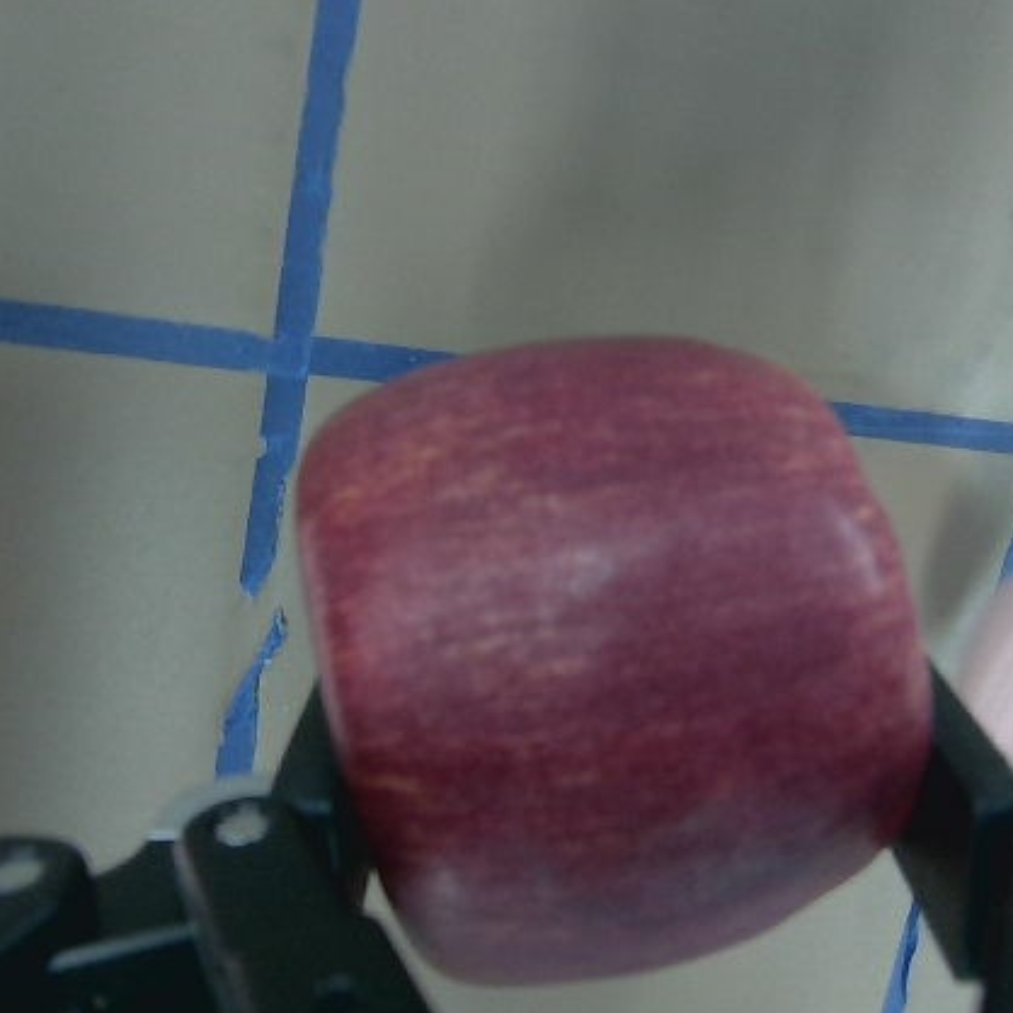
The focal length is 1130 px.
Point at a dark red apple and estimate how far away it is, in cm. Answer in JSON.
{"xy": [624, 670], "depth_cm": 11.5}
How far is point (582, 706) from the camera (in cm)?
11.5
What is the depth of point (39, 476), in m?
0.266
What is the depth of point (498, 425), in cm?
12.5
